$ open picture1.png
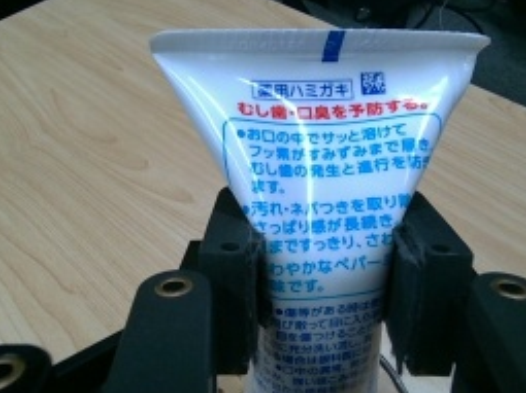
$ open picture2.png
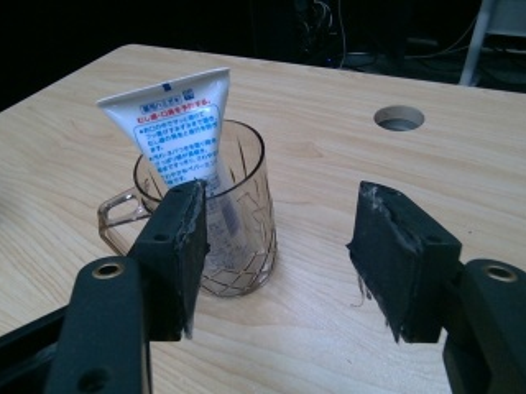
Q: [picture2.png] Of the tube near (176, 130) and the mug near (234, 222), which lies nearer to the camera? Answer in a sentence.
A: The tube is nearer the lens.
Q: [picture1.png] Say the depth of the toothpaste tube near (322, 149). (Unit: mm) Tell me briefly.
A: 85 mm or so.
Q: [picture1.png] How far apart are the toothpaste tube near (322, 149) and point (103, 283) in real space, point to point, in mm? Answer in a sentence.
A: My estimate is 226 mm.
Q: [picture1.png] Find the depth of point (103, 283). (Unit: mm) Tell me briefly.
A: Roughly 274 mm.
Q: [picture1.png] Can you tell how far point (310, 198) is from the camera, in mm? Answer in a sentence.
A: Point (310, 198) sits about 84 mm away.
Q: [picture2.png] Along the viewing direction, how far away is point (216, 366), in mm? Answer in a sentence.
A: It's 218 mm away.
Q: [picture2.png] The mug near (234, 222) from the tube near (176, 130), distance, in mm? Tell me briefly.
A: Straight line: 59 mm.
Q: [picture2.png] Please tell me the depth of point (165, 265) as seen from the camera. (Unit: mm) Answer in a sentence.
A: Its depth is about 71 mm.
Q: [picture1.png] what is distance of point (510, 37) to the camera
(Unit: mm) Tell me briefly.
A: Depth: 1509 mm.
